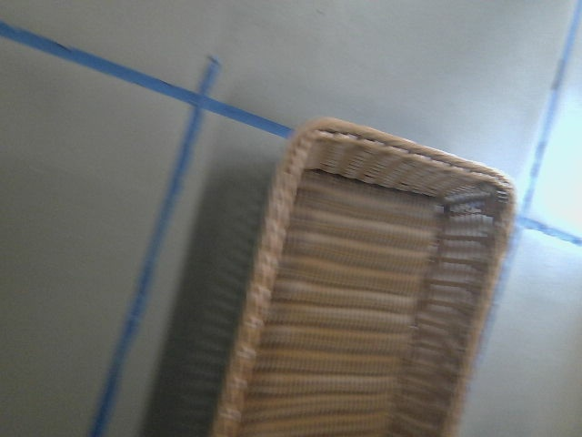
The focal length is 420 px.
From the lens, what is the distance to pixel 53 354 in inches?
12.35

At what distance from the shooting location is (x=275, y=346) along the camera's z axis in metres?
0.387

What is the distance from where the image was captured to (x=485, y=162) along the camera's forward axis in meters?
0.489

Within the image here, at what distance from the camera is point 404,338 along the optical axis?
1.441 feet

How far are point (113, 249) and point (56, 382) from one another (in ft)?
0.351

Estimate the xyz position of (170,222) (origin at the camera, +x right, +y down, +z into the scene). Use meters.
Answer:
(-0.096, 0.001, 0.337)

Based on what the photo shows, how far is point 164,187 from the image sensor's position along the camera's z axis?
0.333 meters

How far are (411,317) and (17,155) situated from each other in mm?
377

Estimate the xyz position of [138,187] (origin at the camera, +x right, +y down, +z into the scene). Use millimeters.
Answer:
(-118, -26, 327)

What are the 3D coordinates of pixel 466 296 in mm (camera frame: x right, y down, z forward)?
(167, 72, 406)

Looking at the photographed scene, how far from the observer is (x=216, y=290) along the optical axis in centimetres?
35.7

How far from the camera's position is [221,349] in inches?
14.35

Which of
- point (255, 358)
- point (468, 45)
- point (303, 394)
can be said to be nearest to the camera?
point (255, 358)

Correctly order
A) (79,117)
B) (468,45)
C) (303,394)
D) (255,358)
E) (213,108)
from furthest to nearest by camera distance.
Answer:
(468,45)
(303,394)
(255,358)
(213,108)
(79,117)

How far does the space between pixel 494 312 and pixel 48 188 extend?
0.500 m

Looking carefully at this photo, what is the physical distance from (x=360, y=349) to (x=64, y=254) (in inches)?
11.26

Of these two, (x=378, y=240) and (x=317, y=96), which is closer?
(x=317, y=96)

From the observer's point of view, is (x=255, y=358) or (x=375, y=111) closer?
(x=255, y=358)

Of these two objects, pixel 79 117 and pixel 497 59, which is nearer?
pixel 79 117

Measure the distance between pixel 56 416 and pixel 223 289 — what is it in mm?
154

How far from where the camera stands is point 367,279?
42.6cm

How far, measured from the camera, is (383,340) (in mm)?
438

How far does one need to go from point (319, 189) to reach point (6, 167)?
24.4cm
